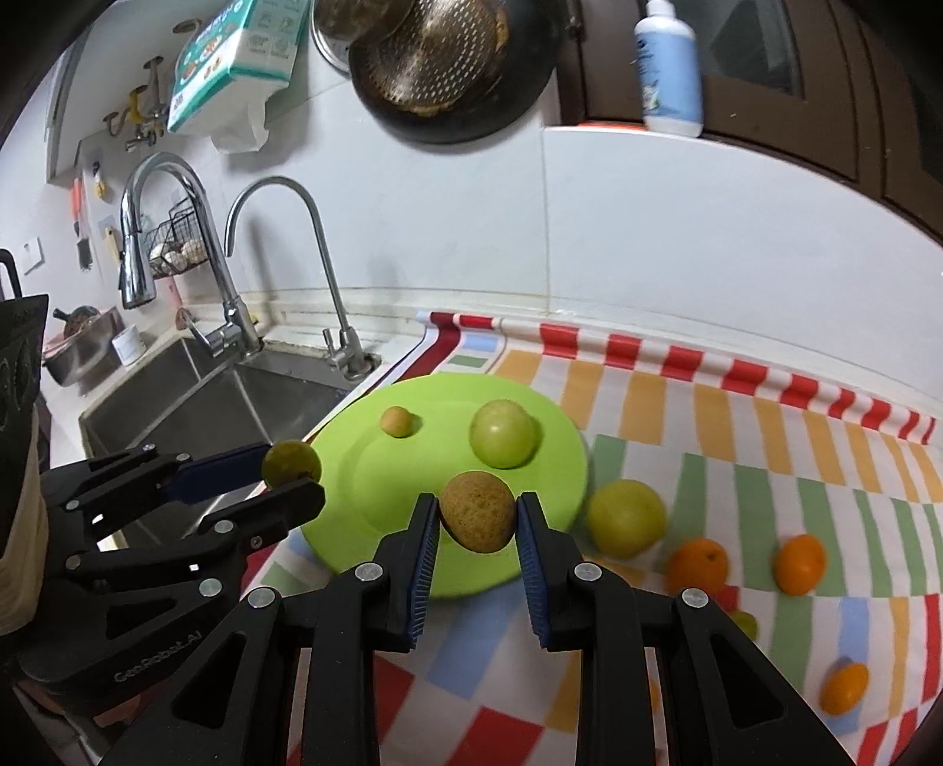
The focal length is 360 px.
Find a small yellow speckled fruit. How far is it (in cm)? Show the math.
Position in the image: (476, 504)
Edge pixels: (441, 512), (515, 512)
Size in pixels = 515 - 441 = 74 px
Physical size ≈ 2.4 cm
Depth = focal length * physical size / size in pixels = 360 * 2.4 / 74 = 11.7 cm
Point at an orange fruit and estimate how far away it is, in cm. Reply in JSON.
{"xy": [699, 565], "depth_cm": 16.1}
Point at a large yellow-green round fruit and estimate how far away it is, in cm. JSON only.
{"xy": [626, 517], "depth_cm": 18.6}
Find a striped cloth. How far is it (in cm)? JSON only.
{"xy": [754, 456], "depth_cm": 24.8}
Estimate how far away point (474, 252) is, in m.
0.385
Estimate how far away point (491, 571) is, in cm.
19.4
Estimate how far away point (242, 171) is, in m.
0.425
